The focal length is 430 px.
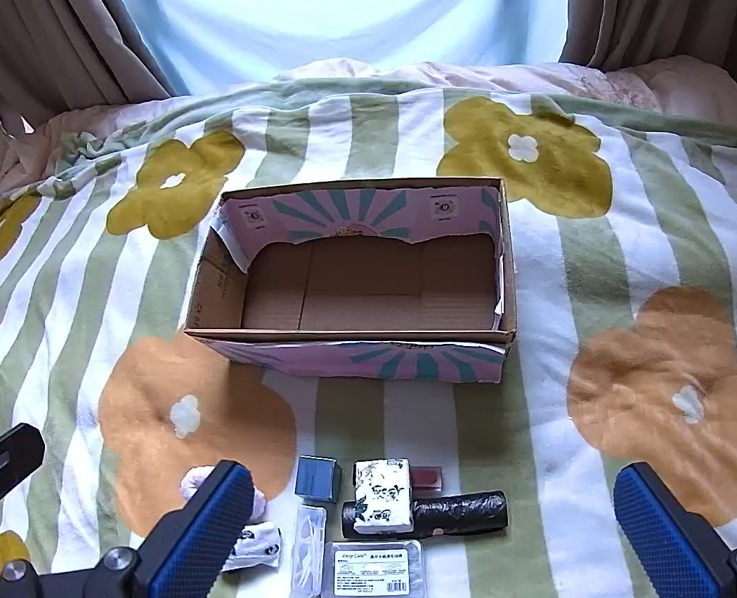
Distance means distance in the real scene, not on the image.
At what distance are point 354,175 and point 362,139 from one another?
3.35 inches

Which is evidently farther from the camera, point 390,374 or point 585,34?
point 585,34

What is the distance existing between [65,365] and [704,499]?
0.745 meters

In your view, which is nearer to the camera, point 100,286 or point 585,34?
point 100,286

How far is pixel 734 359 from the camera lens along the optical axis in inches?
13.03

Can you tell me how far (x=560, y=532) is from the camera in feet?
0.955

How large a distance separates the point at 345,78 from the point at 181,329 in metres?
0.473

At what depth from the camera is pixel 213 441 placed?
397 millimetres

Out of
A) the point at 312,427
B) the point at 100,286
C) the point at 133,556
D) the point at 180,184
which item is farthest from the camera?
the point at 180,184

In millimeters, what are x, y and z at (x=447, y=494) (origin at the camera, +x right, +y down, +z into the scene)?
(65, 168, 337)

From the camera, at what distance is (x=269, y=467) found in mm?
376

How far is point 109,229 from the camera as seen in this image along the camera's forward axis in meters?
0.586

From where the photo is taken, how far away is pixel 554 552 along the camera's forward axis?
0.281m

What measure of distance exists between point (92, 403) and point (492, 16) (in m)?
1.078

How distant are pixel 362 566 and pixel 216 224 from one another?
35.5cm

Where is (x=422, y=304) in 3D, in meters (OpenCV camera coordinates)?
(0.055, 0.005, 0.437)

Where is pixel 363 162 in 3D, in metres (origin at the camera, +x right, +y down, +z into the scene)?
(-0.011, -0.189, 0.574)

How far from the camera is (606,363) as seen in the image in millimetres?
376

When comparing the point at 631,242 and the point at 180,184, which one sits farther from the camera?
the point at 180,184

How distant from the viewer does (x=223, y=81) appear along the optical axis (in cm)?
91.1

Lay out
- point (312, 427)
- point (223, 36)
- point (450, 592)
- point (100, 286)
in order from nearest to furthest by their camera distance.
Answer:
point (450, 592) → point (312, 427) → point (100, 286) → point (223, 36)

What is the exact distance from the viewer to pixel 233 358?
431 mm
